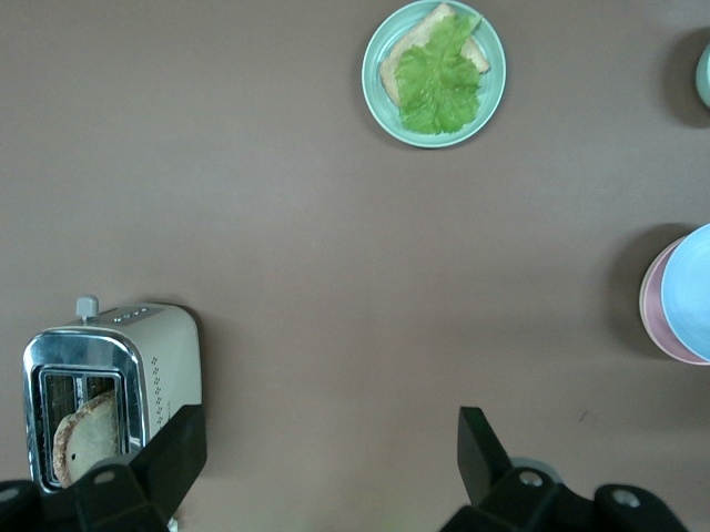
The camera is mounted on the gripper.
For this image, determine the depth of point (261, 72). (Unit: mm) No need to be exact.
Answer:
613 mm
Give a pixel on a blue plate, and its distance along the optical axis in mm.
Answer:
(690, 288), 593 mm
In this image, is point (41, 467) over 1000 mm away from the camera? Answer yes or no.
Answer:
no
Give the pixel coordinates of a mint plate.
Answer:
(375, 78)
How much larger is the depth of point (256, 399) than that of the toaster seen at (111, 382)? (Unit: mm) No need to be exact.
Answer:
143 mm
